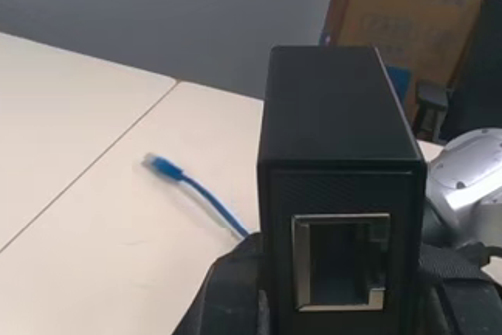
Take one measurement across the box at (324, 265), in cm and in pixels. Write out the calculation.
True span ≈ 1.9 cm
Endpoints: (264, 265), (416, 265)
Span in the image = 416 − 264 = 152 px
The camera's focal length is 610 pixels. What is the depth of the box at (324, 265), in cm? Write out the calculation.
Depth = focal length × true span ÷ span in the image = 610 × 1.9 ÷ 152 = 7.6 cm
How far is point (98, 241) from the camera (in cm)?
40.1
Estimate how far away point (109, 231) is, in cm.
41.1
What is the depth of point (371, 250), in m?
0.08
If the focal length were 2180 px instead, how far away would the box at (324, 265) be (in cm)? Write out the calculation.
Depth = focal length × true span ÷ span in the image = 2180 × 1.9 ÷ 152 = 27.2 cm
